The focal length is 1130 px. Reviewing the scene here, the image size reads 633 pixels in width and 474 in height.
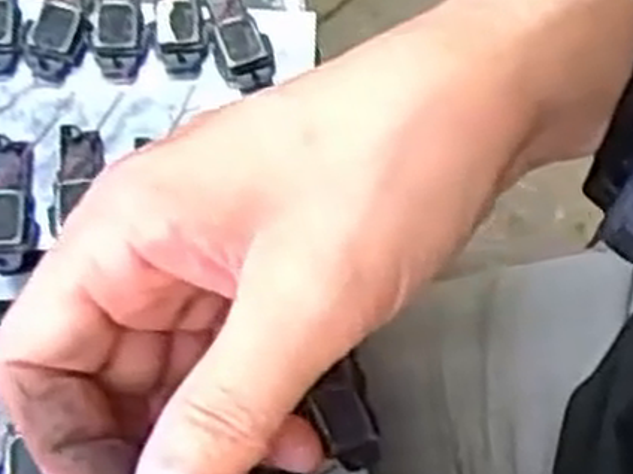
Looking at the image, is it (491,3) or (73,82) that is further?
(73,82)

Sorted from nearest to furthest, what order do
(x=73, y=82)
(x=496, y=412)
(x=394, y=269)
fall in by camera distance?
1. (x=394, y=269)
2. (x=73, y=82)
3. (x=496, y=412)

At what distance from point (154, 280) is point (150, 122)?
0.114m

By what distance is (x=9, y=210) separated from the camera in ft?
1.054

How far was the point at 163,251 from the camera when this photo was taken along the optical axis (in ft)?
0.752

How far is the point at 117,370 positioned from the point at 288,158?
0.064 m

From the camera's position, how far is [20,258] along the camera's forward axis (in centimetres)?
32.0

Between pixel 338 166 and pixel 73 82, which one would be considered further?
pixel 73 82

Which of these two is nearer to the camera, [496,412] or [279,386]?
[279,386]

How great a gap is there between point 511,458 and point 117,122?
203 mm

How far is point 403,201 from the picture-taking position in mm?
220

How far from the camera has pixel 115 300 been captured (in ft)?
0.770

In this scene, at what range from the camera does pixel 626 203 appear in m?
0.257

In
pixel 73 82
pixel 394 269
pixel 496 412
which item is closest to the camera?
pixel 394 269

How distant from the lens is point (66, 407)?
0.235 meters

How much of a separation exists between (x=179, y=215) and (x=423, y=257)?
4.9 cm

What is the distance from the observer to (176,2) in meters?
0.349

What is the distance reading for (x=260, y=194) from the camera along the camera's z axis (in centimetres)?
22.6

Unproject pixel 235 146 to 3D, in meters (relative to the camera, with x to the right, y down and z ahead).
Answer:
(-0.016, -0.018, 0.231)

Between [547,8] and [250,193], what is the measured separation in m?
0.073

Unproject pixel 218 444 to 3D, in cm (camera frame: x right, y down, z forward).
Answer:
(-2.0, 4.2, 22.7)

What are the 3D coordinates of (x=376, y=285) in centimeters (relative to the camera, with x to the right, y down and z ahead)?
(1.2, 0.9, 22.0)

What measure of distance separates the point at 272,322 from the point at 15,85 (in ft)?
0.500
